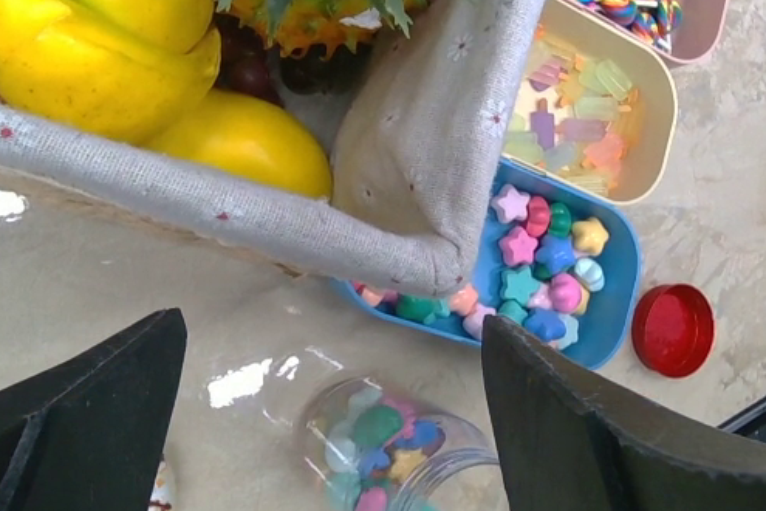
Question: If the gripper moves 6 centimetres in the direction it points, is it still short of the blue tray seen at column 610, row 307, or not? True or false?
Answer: true

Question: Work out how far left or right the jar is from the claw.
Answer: right: 2.5 centimetres

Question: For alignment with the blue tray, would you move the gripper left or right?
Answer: right

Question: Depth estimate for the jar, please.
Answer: 23.0 centimetres

